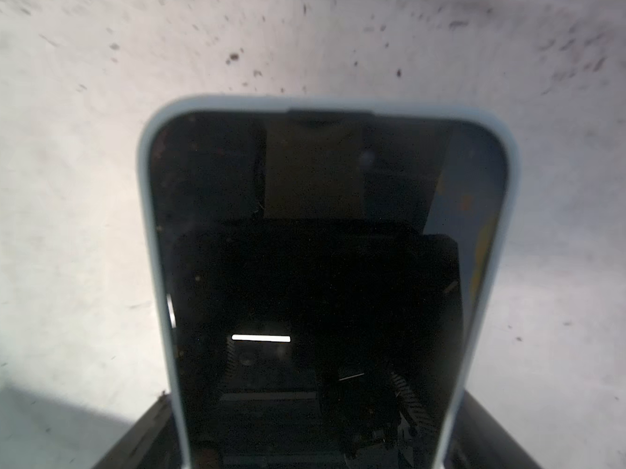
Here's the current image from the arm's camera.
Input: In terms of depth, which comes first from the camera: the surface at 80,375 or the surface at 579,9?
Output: The surface at 579,9
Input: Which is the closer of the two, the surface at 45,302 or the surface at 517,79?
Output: The surface at 517,79
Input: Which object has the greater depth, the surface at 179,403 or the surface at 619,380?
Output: The surface at 619,380
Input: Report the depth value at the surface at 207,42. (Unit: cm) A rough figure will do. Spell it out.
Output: Ten centimetres
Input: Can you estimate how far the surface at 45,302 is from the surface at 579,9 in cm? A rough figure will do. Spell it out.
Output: Twenty-one centimetres
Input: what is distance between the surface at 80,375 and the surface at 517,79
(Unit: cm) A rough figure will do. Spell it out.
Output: Twenty centimetres
